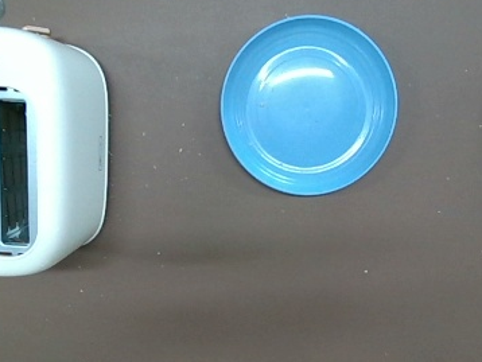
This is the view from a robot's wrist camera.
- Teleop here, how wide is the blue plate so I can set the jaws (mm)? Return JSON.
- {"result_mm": 197}
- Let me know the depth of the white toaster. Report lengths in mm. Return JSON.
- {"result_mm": 482}
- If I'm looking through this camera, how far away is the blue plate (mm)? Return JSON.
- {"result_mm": 598}
